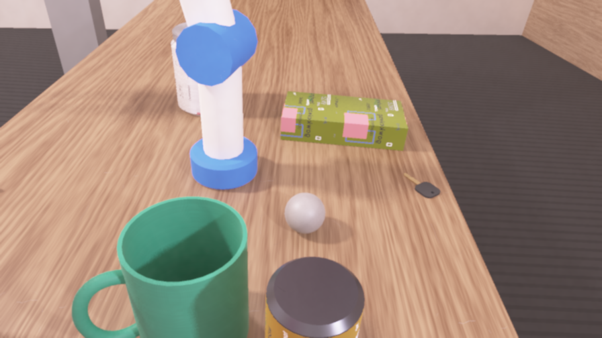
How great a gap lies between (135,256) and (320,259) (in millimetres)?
150

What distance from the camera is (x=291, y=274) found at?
232 mm

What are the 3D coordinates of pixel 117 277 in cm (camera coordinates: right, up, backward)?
(-12.1, -7.2, -27.8)

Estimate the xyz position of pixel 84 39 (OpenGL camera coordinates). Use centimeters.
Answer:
(-98.0, 58.7, -192.1)

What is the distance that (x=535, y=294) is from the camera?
1.286m

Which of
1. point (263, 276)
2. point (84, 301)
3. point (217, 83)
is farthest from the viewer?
point (217, 83)

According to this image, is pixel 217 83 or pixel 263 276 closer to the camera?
pixel 263 276

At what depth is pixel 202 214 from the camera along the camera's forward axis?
1.092 feet

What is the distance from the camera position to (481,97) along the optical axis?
2453 mm

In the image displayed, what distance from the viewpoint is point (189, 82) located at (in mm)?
612

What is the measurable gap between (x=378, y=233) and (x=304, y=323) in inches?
10.41

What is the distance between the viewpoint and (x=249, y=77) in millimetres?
779

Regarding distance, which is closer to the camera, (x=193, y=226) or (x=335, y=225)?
(x=193, y=226)

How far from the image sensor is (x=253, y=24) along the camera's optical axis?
104.7 cm

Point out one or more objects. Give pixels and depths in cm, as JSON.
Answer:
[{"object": "mug", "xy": [178, 255], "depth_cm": 35.4}, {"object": "ball", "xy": [304, 212], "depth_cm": 42.4}, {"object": "box", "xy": [344, 121], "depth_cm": 58.3}, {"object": "key", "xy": [424, 188], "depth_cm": 52.5}]

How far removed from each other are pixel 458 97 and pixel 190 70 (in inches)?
89.45

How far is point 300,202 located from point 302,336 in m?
0.226

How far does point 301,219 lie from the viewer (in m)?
0.425
